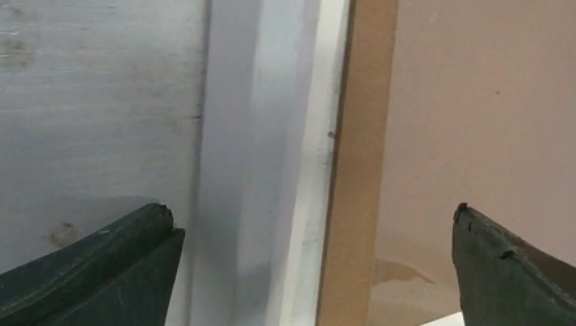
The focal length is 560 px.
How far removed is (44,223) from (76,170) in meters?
0.015

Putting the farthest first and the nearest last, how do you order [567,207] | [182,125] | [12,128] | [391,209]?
1. [567,207]
2. [391,209]
3. [182,125]
4. [12,128]

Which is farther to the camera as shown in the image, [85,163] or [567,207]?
[567,207]

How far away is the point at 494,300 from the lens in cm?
10.8

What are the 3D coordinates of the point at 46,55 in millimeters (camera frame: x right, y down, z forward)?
(-53, -24, 125)

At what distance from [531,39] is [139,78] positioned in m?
0.153

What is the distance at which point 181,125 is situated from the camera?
14.8 cm

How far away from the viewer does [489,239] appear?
112 millimetres

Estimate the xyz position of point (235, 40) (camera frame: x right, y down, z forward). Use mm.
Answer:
(-12, -30, 135)

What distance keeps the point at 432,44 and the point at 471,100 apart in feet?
0.111

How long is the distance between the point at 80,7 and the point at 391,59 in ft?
0.310

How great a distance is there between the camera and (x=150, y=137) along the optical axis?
145 millimetres

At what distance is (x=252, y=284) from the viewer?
16.5 centimetres

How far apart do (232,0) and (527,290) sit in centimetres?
9.1

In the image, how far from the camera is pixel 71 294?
0.311ft

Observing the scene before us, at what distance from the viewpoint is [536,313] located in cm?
8.4

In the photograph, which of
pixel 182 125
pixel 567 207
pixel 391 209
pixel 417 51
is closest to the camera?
pixel 182 125

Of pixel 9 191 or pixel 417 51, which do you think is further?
pixel 417 51

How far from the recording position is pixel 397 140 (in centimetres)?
19.2

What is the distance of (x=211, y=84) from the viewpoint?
0.143 m

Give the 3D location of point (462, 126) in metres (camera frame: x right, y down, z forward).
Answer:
(0.067, -0.014, 0.207)

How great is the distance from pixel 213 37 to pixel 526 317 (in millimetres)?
95

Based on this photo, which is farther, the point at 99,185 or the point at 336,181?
the point at 336,181
